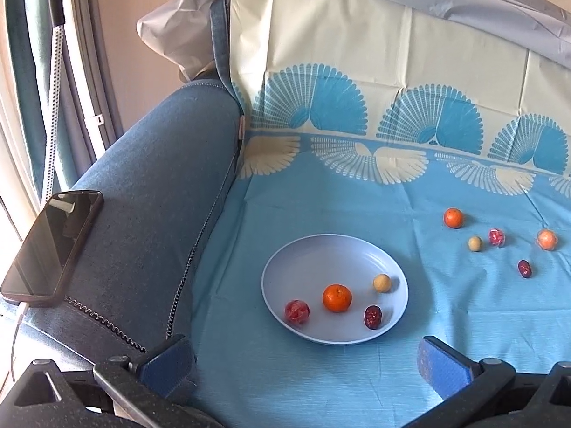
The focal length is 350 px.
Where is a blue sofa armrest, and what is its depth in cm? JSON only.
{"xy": [154, 176], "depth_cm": 42.6}
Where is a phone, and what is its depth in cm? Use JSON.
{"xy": [54, 246], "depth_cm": 28.7}
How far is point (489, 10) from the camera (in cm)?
56.7
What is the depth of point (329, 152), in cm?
76.3
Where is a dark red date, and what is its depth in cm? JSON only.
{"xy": [372, 316], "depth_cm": 43.1}
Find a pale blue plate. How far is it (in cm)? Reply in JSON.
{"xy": [299, 251], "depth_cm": 51.9}
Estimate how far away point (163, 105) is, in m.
0.613
